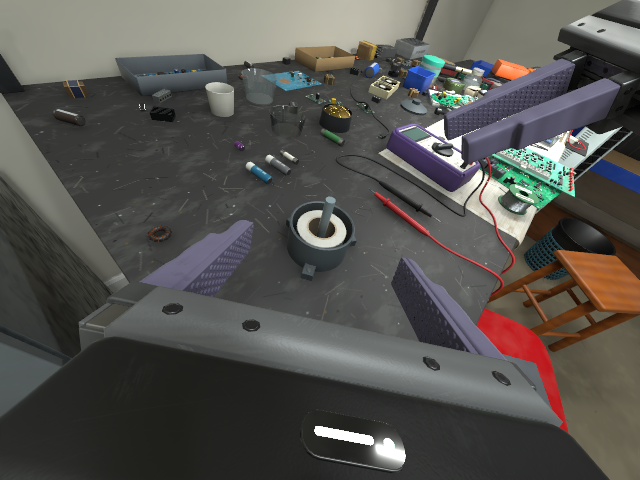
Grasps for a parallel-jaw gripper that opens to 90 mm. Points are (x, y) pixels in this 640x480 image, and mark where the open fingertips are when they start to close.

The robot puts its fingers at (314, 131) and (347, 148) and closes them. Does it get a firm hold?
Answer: Yes

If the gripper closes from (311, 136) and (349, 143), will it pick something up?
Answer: No

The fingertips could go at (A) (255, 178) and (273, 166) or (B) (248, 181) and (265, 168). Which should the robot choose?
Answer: B

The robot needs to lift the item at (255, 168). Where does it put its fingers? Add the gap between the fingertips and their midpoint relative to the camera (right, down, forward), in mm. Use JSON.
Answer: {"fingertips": [[249, 182], [266, 168]], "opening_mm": 49, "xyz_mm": [-100, -104, 399]}

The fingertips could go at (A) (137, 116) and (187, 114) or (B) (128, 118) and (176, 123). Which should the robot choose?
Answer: A

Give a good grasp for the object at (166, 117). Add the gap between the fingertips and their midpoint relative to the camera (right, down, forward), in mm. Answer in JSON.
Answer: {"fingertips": [[143, 123], [180, 109]], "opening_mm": 81, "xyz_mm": [-290, -229, 456]}

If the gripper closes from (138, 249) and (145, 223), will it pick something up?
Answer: No

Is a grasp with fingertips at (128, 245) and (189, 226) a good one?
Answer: Yes

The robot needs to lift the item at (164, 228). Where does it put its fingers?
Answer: [[150, 250], [168, 220]]

